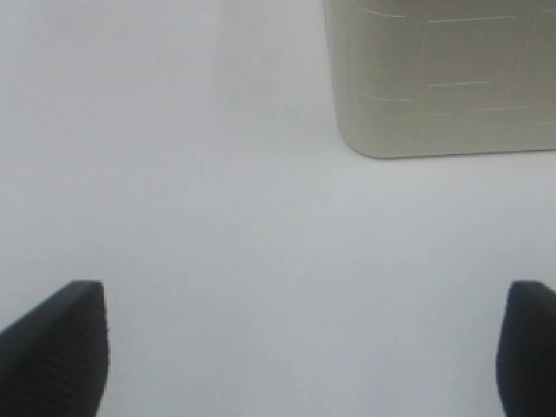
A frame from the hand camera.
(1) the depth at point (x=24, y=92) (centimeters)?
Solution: ~49.6 centimeters
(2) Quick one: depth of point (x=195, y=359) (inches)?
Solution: ~14.9 inches
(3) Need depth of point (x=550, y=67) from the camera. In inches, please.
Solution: ~14.7 inches
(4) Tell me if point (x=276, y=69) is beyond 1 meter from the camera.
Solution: No
